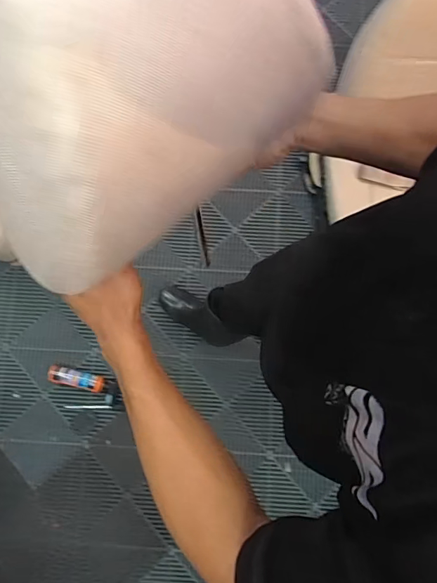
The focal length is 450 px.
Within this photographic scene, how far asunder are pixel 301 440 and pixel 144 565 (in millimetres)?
988

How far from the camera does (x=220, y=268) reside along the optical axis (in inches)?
54.59

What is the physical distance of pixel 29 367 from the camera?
1.35 m

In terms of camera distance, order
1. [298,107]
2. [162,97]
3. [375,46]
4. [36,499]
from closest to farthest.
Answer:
[162,97] → [298,107] → [375,46] → [36,499]

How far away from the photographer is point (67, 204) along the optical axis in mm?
231

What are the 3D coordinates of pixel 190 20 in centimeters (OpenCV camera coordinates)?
(-1.6, -15.2, 25.0)

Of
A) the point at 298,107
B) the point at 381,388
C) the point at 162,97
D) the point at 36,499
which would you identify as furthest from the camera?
the point at 36,499

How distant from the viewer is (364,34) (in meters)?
1.02

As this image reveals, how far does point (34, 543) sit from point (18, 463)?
0.22 metres

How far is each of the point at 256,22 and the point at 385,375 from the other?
0.23m

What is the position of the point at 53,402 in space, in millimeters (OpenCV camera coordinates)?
(-495, 333, 1338)

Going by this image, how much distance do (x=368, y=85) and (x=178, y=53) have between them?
1032 millimetres

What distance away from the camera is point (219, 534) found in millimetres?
357

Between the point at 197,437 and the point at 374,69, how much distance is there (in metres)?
1.04

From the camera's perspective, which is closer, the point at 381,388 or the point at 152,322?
the point at 381,388

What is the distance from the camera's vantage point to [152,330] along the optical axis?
1349mm

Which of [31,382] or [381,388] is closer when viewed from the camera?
[381,388]

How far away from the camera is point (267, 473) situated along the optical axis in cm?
131.3

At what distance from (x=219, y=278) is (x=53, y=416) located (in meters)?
0.65

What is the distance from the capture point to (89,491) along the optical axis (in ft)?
4.21

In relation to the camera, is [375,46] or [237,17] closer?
[237,17]

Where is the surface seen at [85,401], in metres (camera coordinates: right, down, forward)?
(-0.401, 0.331, 1.345)

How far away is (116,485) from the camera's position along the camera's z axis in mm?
1284
